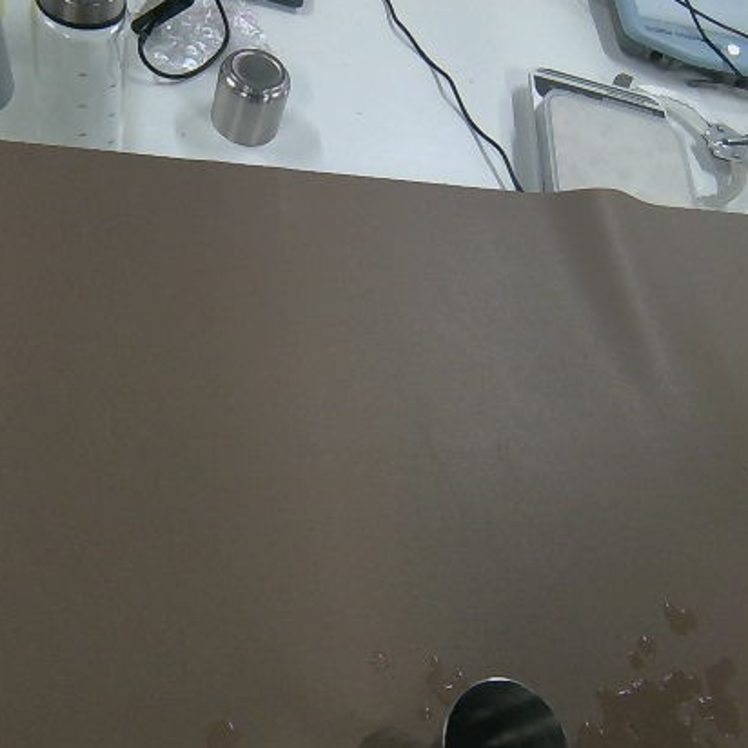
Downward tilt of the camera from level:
55°
